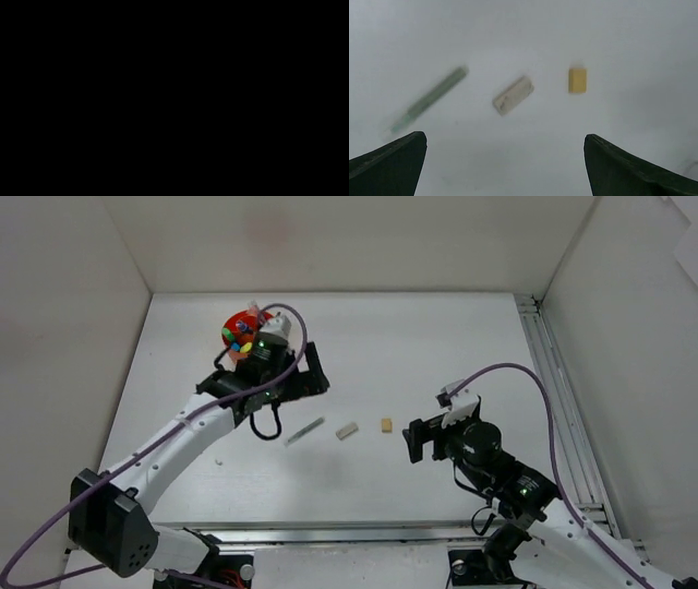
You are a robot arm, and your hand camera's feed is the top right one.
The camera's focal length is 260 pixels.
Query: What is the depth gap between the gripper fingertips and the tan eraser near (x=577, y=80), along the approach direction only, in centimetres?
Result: Approximately 18.3 cm.
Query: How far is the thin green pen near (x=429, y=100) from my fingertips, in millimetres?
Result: Approximately 177 mm.
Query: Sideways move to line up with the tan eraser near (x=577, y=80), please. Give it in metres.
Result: Right 0.096 m.
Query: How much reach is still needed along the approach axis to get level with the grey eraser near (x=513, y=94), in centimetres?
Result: Approximately 14.5 cm.
